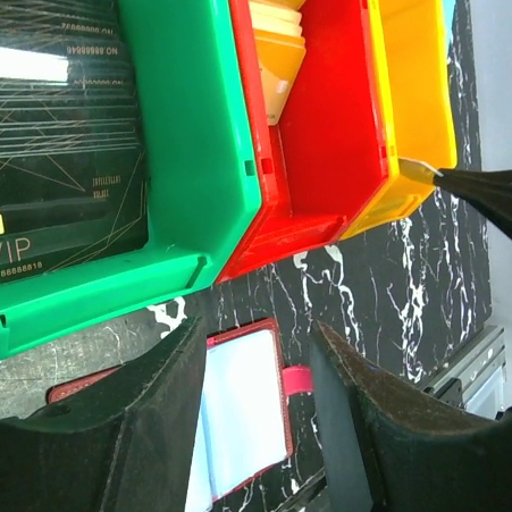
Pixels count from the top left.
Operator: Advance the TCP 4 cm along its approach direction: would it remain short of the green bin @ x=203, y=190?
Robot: yes
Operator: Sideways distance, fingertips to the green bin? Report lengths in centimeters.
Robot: 2.6 cm left
